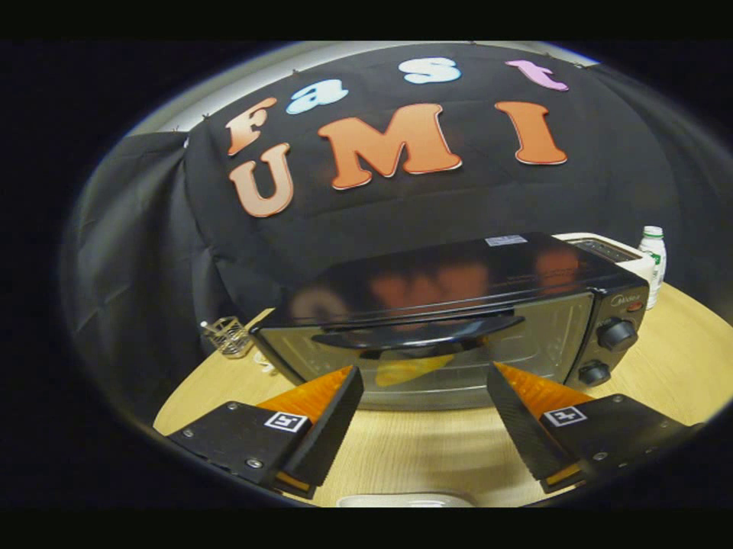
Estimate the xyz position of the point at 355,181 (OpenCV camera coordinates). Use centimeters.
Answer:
(-4.2, -29.9, 65.8)

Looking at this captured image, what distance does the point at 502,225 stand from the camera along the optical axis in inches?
23.45

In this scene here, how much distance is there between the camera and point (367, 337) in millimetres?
172

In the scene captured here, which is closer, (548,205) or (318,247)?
(548,205)

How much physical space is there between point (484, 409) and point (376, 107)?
0.785 metres

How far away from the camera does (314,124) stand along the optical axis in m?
0.606

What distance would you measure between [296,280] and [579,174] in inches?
39.39

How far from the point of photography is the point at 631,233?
0.446m

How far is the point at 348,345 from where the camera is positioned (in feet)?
0.552

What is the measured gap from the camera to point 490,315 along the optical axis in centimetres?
15.1

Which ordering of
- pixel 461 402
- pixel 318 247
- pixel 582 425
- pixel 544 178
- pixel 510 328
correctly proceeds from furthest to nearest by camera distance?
pixel 318 247 → pixel 544 178 → pixel 461 402 → pixel 510 328 → pixel 582 425

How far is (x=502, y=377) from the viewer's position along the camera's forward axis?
0.353 ft

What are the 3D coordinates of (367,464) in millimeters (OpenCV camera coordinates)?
(-16, 240, 200)

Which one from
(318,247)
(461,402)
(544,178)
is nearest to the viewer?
(461,402)

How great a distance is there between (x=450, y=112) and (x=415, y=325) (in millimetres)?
646

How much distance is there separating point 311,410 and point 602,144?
0.898 meters

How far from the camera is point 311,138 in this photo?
0.628m

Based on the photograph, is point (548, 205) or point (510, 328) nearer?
point (510, 328)

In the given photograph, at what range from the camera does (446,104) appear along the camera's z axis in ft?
1.595

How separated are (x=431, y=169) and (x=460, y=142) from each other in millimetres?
120

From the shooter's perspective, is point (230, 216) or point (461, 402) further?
point (230, 216)

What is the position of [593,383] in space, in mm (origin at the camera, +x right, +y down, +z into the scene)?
(193, 113, 129)

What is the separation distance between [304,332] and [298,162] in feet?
2.183
